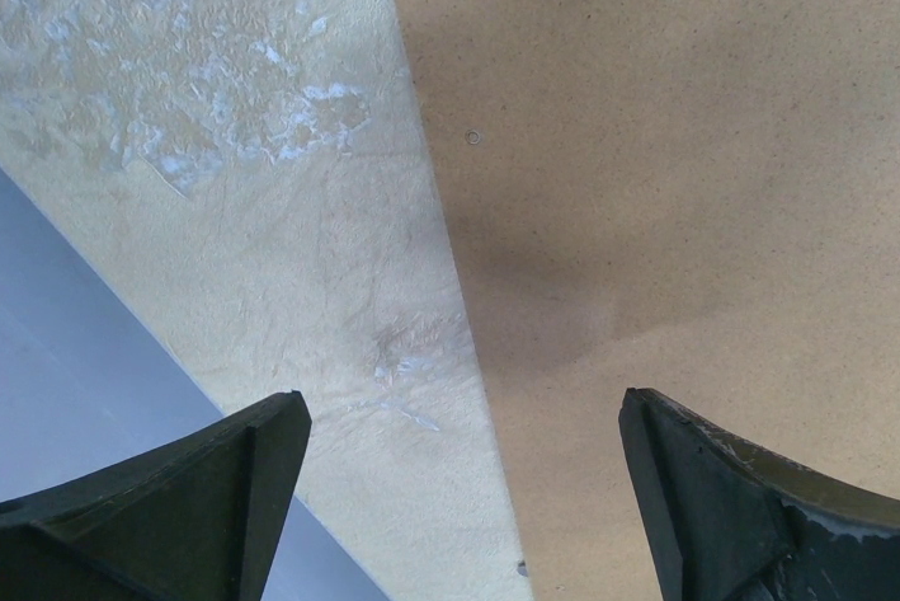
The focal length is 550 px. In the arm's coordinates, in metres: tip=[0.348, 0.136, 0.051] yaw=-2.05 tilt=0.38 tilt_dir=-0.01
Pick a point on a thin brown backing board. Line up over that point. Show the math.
Thin brown backing board: pixel (734, 202)
Where the gripper would land: (489, 335)
Error right in the picture: about 0.067 m
Error up in the picture: about 0.049 m
Picture right, in the arm's axes = (cos(yaw), sin(yaw)) = (cos(-2.05), sin(-2.05)) = (-0.461, -0.887)
Picture up, in the arm's axes = (-sin(yaw), cos(yaw)) = (0.887, -0.461)
Move = error right * picture right + error up * picture up = 0.067 * (-0.461, -0.887) + 0.049 * (0.887, -0.461) = (0.013, -0.082) m
New position = tip + move = (0.348, 0.136) + (0.013, -0.082) = (0.361, 0.054) m
Distance to move = sqrt(0.013^2 + (-0.082)^2) = 0.083 m
Lined up before moving (within 0.02 m)? 0.083 >= 0.02, so no
